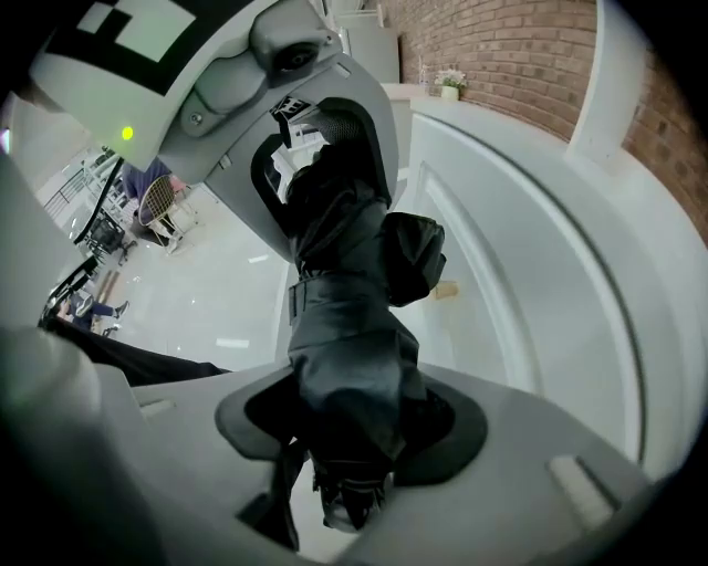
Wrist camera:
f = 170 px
[request] Please report how much more distance separates the camera from the spot at x=292, y=192 than from the spot at x=376, y=331. (Unit: centimeters) Round it. Say it as you would aloud.
[reply] Three centimetres
[request] Answer this for the image: the spot at x=362, y=329 closer to the camera than the spot at x=429, y=280?
[reply] Yes
[request] whats closer to the camera the spot at x=331, y=323 or the spot at x=436, y=358
[reply] The spot at x=331, y=323
[request] What's the depth to the spot at x=209, y=220? (Unit: centimeters) Round it. Say it as you would aloud.
[reply] One hundred fifty-six centimetres
[request] How far apart are the spot at x=331, y=323 and the spot at x=436, y=358 in real space, point to point? (Unit: centimeters) Round it. Say it as you would aloud.
[reply] Thirty-four centimetres
